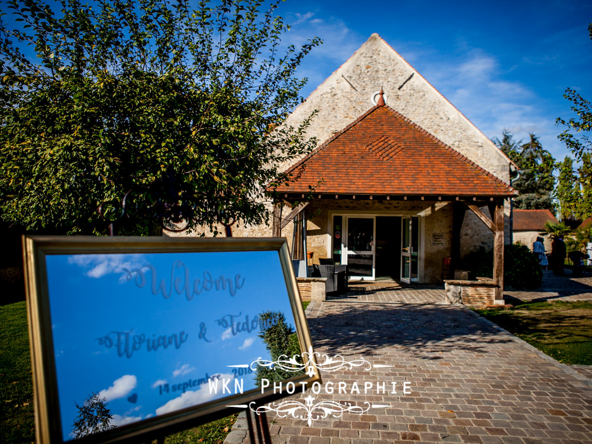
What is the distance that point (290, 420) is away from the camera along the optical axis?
3.69 meters

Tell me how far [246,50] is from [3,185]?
3027 millimetres

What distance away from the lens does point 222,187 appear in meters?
3.71

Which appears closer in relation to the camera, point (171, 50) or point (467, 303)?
point (171, 50)

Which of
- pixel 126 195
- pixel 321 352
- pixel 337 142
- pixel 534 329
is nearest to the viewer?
pixel 126 195

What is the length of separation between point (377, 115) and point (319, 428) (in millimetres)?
10081

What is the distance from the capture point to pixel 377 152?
10.4 metres

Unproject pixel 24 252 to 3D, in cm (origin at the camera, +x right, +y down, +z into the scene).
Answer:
(-109, 12, 148)

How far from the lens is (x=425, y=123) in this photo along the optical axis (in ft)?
44.2

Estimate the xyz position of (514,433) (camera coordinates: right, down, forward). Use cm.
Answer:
(206, 199, 329)

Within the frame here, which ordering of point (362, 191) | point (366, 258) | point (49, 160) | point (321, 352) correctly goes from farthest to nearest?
point (366, 258) > point (362, 191) > point (321, 352) > point (49, 160)

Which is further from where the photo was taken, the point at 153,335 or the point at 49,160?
the point at 49,160

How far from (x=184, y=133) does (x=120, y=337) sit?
8.52 feet

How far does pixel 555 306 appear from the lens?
9582 millimetres

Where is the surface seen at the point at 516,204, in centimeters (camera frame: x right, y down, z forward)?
(2352, -187, 3712)

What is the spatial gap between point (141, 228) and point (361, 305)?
6529 millimetres

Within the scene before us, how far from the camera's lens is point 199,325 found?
1913mm

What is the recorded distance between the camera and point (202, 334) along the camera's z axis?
1905 millimetres

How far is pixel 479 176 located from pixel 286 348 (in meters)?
9.14

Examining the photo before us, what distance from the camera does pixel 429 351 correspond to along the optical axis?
5.74m

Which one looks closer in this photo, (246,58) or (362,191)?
(246,58)

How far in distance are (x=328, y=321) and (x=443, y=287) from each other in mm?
6060

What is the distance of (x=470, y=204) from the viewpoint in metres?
9.14
